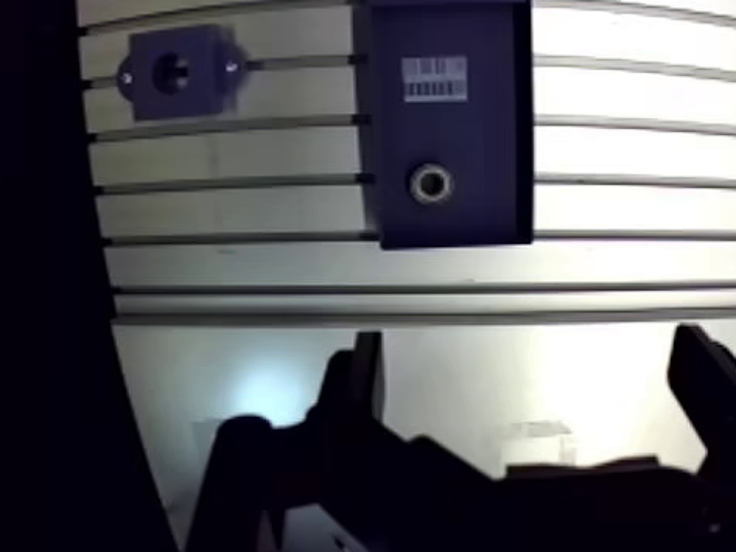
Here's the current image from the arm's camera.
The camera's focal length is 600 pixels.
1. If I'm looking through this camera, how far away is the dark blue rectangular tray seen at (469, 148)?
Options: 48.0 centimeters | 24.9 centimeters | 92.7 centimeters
48.0 centimeters
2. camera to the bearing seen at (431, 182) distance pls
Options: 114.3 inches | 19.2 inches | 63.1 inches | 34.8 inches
19.2 inches
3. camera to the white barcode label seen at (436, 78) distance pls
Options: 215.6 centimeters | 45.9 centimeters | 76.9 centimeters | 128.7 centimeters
45.9 centimeters
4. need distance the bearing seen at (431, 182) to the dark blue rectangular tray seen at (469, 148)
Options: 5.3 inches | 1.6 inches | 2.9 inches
1.6 inches
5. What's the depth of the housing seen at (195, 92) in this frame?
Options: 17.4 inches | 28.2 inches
17.4 inches
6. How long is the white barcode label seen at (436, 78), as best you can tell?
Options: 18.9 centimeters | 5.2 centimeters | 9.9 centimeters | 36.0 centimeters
5.2 centimeters
